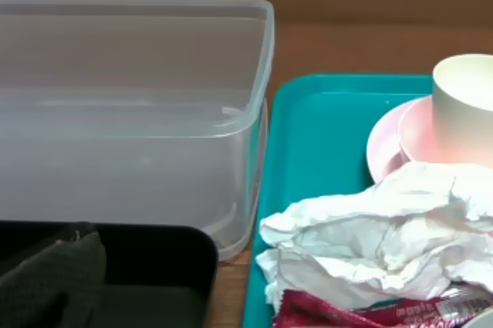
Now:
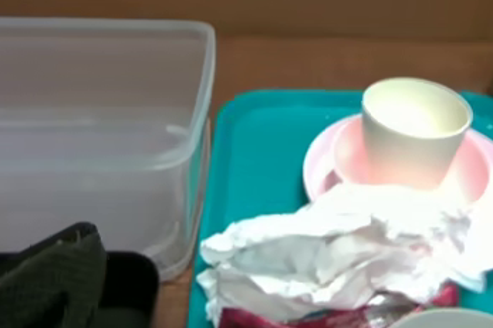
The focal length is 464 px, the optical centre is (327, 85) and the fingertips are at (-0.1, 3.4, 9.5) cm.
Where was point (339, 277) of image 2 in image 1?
[410, 264]
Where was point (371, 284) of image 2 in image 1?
[446, 273]
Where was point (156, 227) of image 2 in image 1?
[214, 206]
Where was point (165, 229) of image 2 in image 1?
[223, 208]
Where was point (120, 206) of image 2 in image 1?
[176, 182]
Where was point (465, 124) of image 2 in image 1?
out of view
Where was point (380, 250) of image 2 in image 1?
[456, 235]
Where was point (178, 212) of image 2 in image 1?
[236, 189]
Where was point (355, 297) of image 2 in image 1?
[429, 286]
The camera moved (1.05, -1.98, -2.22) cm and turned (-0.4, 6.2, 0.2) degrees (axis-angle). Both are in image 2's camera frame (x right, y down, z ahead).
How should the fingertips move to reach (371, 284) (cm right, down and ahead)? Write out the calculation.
Match in image 1: (446, 273)
Lens distortion: small
Without the rotation = (446, 273) rotated by (0.4, -6.2, -0.2) degrees = (394, 265)
Disparity in x = 394 − 371 = 23 px
Pixels from centre = 394 − 327 = 67 px
Depth = (focal length × move right − pixels from centre × move ahead) ÷ disparity = (464 × 1.05 − 67 × (-2.22)) ÷ 23 = (487.2 − (-148.74)) ÷ 23 = 635.94 ÷ 23 = 27.6 cm
Right of the camera = (x − centre x) × depth ÷ focal length = (371 − 327) × 27.6 ÷ 464 = 2.6 cm
Down from the camera = (y − centre y) × depth ÷ focal length = (284 − 85) × 27.6 ÷ 464 = 11.8 cm
Offset = (right, down, depth) − fingertips = (2.6, 11.8, 27.6) − (-0.1, 3.4, 9.5) = (2.7, 8.4, 18.1) cm
Would the fingertips close on that exact spot? no
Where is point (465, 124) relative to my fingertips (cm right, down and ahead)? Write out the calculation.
Match in image 1: out of view, so can't triangulate
Estimated depth ≈ 32.2 cm
Right of the camera = (x − centre x) × depth ÷ focal length = (465 − 327) × 32.2 ÷ 464 = 9.6 cm
Down from the camera = (y − centre y) × depth ÷ focal length = (124 − 85) × 32.2 ÷ 464 = 2.7 cm
Offset = (right, down, depth) − fingertips = (9.6, 2.7, 32.2) − (-0.1, 3.4, 9.5) = (9.7, -0.7, 22.7) cm
Would the fingertips close on that exact spot? no
